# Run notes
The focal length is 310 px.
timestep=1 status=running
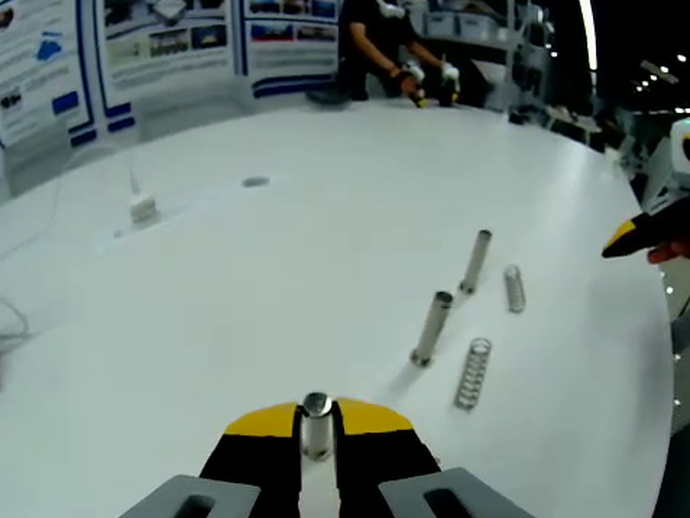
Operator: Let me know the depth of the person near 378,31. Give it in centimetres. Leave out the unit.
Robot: 109.9
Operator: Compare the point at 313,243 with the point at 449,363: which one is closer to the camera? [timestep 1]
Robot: point at 449,363
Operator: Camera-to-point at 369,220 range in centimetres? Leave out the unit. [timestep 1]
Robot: 34.7
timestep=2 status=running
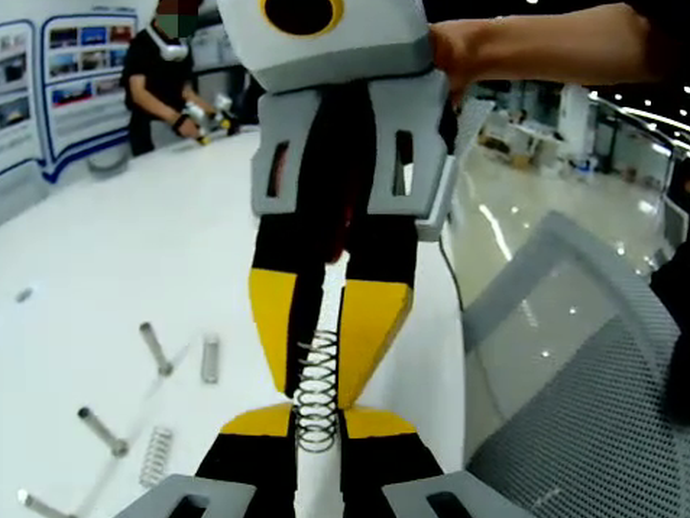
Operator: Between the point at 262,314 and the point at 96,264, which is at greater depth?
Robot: point at 96,264
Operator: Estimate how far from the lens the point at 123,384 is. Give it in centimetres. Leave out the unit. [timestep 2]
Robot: 20.9
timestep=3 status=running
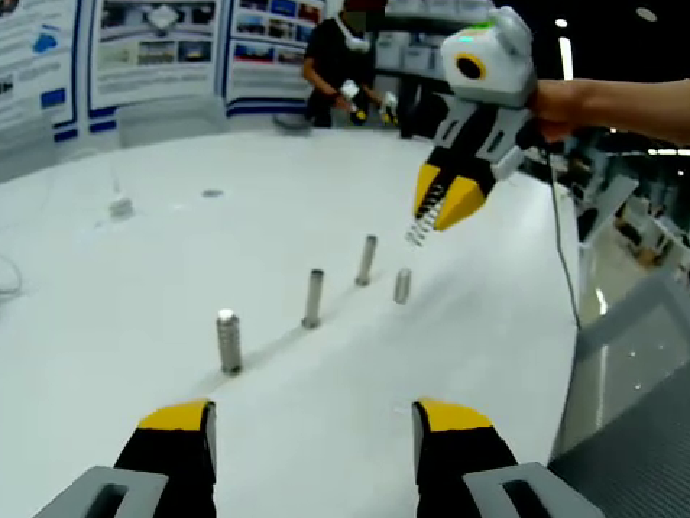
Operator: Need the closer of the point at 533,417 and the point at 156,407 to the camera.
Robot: point at 156,407
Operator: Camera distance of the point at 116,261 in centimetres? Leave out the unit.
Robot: 29.4
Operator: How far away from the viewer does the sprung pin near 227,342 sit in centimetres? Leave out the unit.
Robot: 19.3
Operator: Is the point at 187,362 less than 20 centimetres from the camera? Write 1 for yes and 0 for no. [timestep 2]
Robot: 0
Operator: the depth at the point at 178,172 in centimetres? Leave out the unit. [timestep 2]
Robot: 77.7
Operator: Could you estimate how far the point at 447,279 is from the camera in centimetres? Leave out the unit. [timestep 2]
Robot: 38.8
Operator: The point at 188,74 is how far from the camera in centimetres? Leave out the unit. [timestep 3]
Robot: 164.4
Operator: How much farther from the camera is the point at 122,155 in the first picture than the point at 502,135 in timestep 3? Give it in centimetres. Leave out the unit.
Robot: 42.2
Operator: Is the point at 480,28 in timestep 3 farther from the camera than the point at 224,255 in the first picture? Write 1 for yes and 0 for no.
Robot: 0
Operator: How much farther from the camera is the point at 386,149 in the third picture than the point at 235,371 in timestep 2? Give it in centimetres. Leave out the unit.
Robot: 88.1
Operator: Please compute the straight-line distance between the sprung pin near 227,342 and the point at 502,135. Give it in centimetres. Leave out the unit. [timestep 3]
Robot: 26.3
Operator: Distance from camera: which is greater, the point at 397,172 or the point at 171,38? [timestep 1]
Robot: point at 171,38
